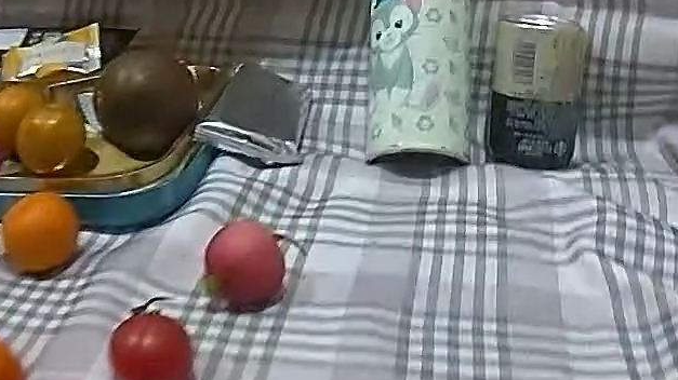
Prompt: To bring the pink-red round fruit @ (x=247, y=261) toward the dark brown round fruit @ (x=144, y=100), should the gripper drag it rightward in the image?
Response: No.

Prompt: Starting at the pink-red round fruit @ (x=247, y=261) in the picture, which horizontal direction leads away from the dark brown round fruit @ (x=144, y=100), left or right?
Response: Right.

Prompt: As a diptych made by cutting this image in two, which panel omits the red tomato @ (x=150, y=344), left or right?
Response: Right.

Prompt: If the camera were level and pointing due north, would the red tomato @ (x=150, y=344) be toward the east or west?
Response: West.

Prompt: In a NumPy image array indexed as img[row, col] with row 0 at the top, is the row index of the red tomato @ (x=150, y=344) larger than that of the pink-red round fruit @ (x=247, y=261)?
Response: Yes.

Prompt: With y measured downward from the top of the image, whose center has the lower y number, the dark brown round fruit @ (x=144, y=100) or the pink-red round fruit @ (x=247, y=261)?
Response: The dark brown round fruit.

